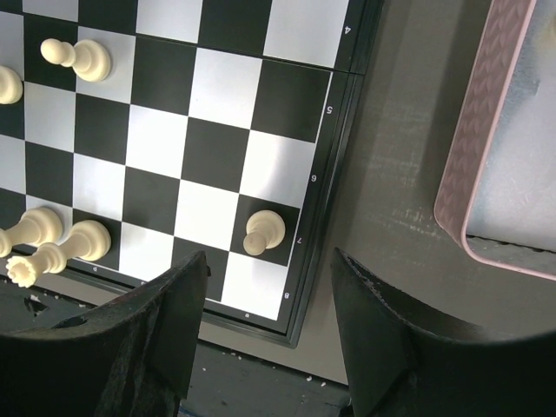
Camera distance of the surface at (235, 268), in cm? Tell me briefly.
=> The surface at (235, 268) sits 20.1cm from the camera.
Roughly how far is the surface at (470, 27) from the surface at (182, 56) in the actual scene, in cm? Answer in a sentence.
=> The straight-line distance between the surface at (470, 27) and the surface at (182, 56) is 14.6cm.
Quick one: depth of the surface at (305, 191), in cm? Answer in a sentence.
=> The range from the camera to the surface at (305, 191) is 18.1cm.
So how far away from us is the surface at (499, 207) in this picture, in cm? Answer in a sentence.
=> The picture puts the surface at (499, 207) at a depth of 18.0cm.
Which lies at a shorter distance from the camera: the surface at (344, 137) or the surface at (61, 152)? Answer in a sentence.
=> Out of the surface at (344, 137) and the surface at (61, 152), closest to the camera is the surface at (344, 137).
